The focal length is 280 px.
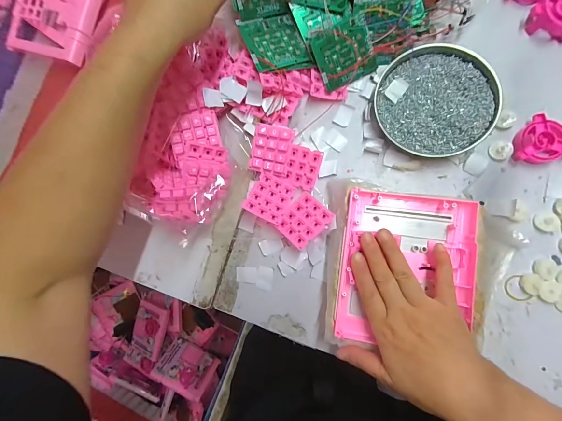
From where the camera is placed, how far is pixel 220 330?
36.89 inches

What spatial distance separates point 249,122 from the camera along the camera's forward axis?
37.0 centimetres

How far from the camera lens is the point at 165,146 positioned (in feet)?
1.135

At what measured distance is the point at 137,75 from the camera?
0.711ft

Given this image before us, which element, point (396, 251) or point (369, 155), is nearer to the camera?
point (396, 251)

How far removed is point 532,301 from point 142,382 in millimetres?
1037

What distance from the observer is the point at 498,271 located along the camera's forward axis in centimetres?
32.5

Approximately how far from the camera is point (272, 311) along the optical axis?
362mm

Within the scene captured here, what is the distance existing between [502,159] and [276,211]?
27.3cm

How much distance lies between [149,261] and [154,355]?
0.687 m

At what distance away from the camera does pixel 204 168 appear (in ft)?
1.082

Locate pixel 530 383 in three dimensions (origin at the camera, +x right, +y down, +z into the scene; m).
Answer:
(0.273, 0.188, 0.310)

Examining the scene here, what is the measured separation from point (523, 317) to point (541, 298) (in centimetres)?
2.9

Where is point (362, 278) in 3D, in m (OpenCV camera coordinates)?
(0.087, 0.073, 0.303)

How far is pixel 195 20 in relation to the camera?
0.234 meters

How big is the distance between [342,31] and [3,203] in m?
0.371

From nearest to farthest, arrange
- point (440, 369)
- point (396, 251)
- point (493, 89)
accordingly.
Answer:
point (440, 369)
point (396, 251)
point (493, 89)

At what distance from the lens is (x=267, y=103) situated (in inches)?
13.83

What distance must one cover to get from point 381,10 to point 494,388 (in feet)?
1.320

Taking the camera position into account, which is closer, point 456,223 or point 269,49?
point 456,223

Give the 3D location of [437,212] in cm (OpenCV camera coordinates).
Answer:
(17.2, 0.2, 31.4)

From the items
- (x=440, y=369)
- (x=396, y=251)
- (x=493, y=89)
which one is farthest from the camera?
(x=493, y=89)
